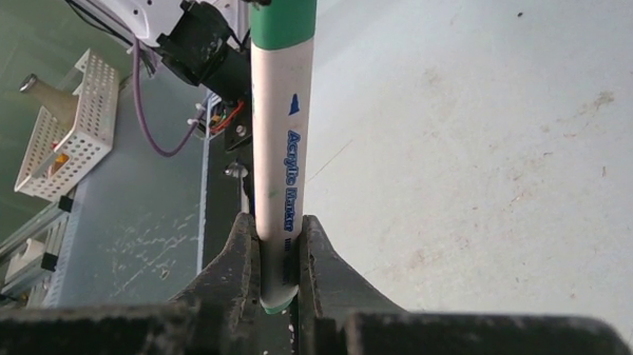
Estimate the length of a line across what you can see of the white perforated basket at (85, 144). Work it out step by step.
Physical size ≈ 33.0 cm
Edge pixels: (51, 200), (99, 57)
Size in pixels = √((99 − 51)² + (200 − 57)²) = 151 px
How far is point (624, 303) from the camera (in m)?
0.253
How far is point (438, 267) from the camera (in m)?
0.337
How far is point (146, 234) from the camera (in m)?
0.635
